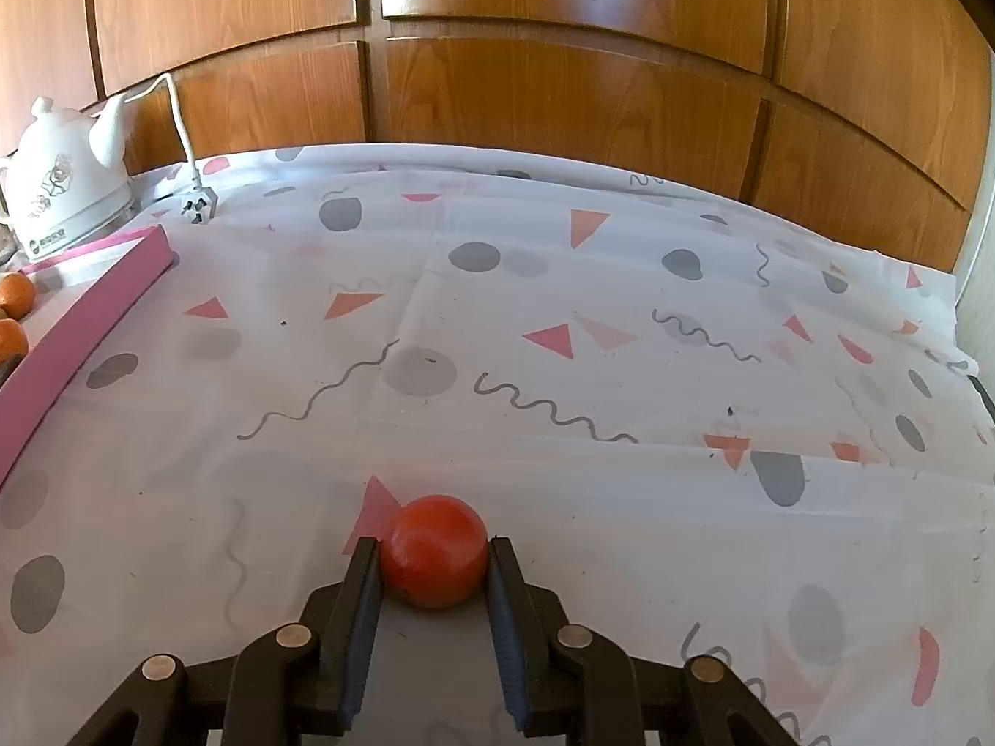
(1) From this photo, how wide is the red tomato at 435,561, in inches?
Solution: 1.0 inches
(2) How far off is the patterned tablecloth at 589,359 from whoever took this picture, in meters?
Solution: 0.190 meters
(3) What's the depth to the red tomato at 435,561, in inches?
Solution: 4.1 inches
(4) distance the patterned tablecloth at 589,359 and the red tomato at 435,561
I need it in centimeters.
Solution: 12.6 centimeters
